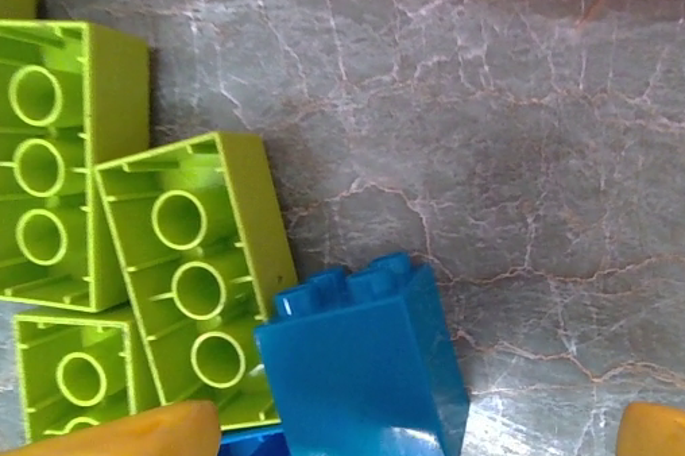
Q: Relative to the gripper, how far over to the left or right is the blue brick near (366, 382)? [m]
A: left 0.010 m
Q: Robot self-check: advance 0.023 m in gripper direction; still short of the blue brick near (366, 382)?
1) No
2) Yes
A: 1
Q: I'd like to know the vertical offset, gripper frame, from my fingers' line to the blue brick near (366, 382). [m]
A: up 0.002 m
